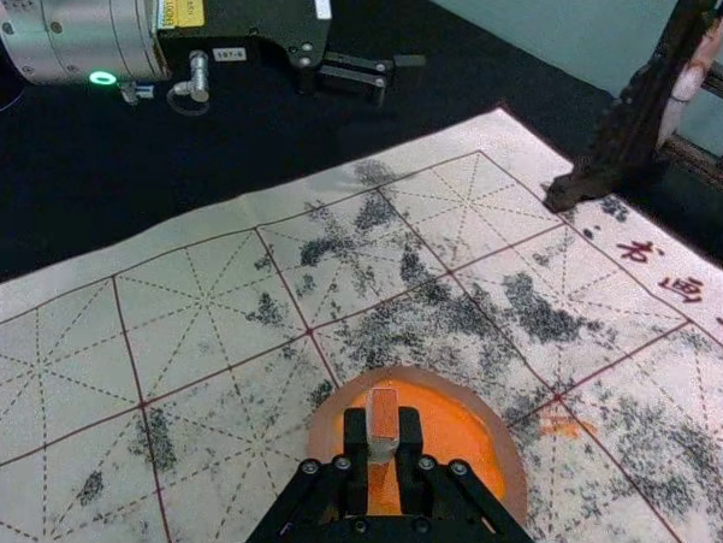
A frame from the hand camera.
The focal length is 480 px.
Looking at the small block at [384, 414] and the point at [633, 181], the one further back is the point at [633, 181].
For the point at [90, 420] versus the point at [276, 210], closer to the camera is the point at [90, 420].
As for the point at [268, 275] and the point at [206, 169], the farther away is the point at [206, 169].
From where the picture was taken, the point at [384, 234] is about 330 millimeters away.
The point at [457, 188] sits 360 millimeters from the camera.
